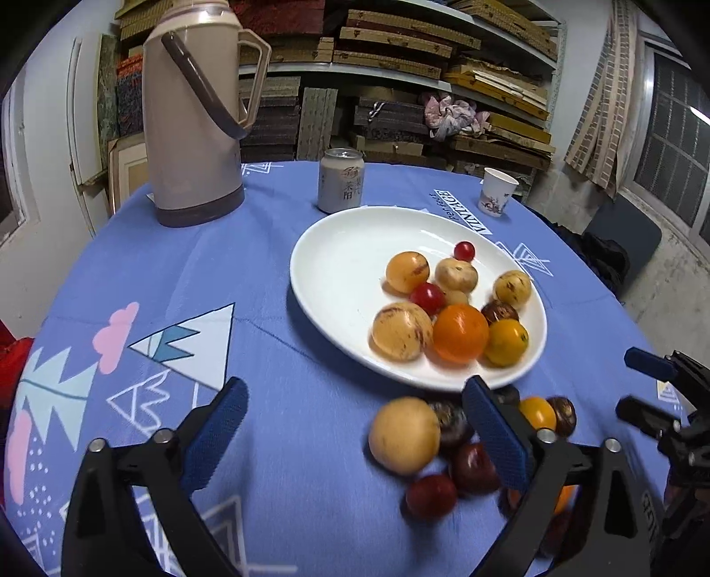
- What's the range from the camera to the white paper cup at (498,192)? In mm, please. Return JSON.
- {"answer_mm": 435}
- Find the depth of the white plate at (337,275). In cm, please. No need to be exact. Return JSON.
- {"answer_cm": 27}
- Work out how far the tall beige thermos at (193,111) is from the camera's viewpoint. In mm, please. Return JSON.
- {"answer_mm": 232}
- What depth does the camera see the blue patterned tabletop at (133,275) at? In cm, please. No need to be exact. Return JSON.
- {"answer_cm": 25}
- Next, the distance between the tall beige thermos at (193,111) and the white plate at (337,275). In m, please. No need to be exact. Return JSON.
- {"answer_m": 0.28}
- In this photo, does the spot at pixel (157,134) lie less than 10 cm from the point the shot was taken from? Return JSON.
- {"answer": false}
